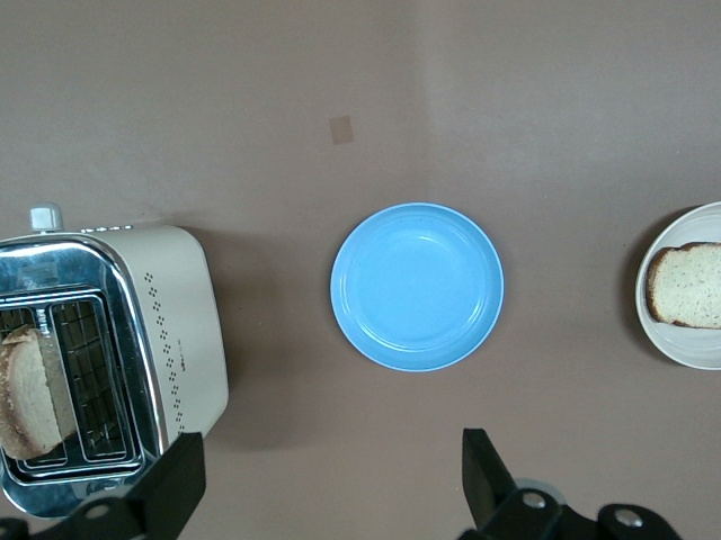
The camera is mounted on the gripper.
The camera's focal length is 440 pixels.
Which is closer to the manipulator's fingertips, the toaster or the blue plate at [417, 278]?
The toaster is closer.

